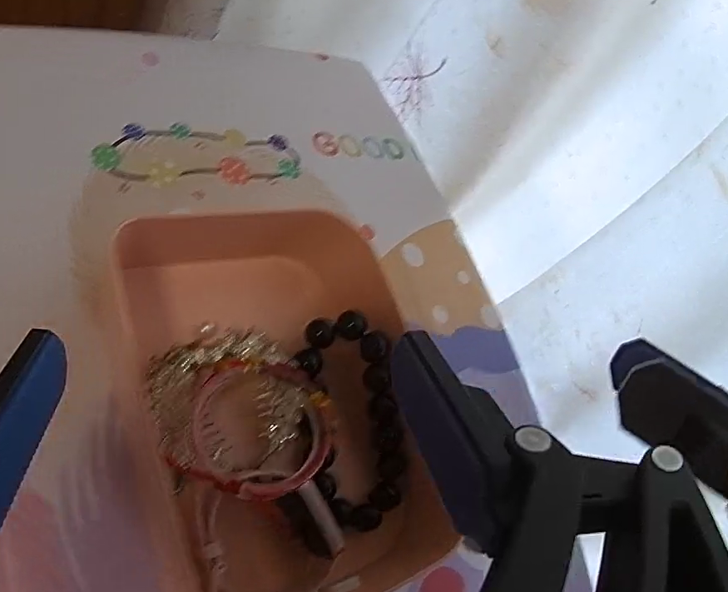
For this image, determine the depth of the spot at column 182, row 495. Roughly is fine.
about 20 centimetres
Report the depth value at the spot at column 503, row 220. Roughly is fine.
about 38 centimetres
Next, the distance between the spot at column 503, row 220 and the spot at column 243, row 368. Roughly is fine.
about 24 centimetres
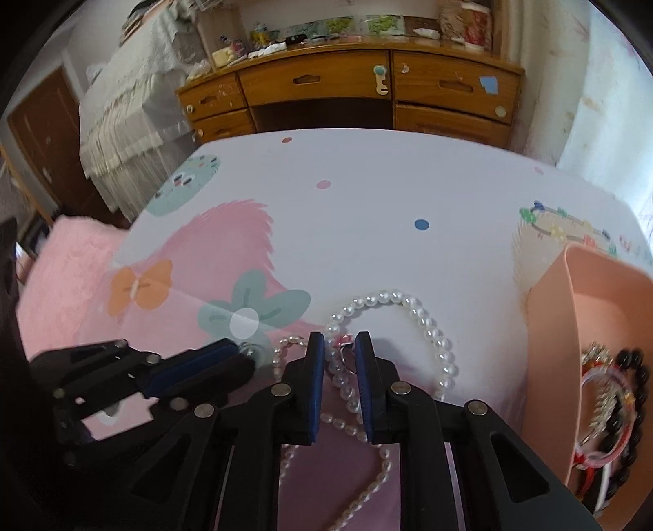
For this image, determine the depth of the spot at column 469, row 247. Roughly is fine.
about 15 centimetres
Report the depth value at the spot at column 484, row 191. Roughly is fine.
about 18 centimetres
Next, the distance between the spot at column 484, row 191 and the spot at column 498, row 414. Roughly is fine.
about 17 centimetres
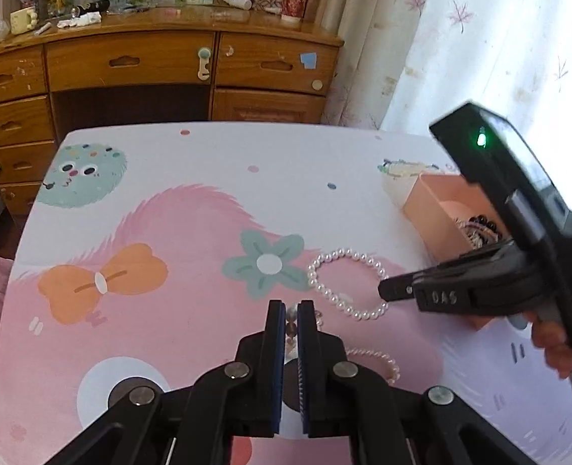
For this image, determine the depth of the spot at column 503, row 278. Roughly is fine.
about 11 centimetres
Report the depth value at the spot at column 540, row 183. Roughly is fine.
about 11 centimetres
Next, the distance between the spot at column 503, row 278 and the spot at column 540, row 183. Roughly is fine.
about 5 centimetres
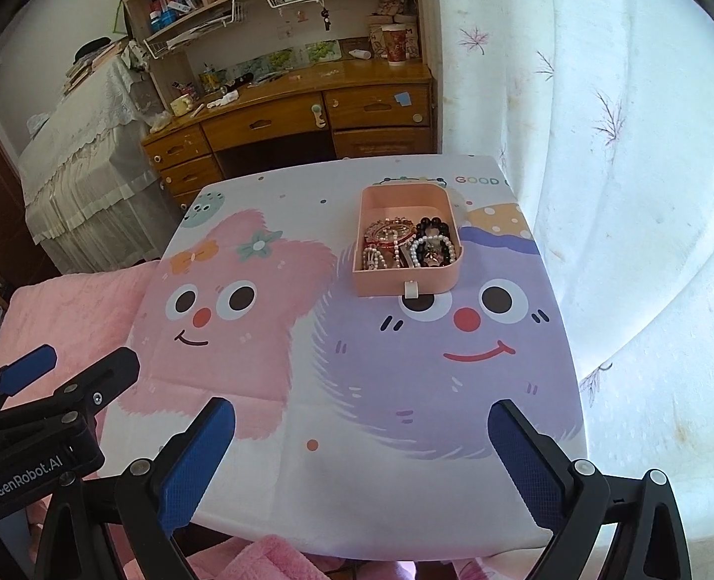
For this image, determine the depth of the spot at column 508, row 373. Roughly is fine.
about 32 centimetres
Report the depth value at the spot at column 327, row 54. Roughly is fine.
about 118 centimetres
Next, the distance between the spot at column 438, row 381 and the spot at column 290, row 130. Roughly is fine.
about 101 centimetres
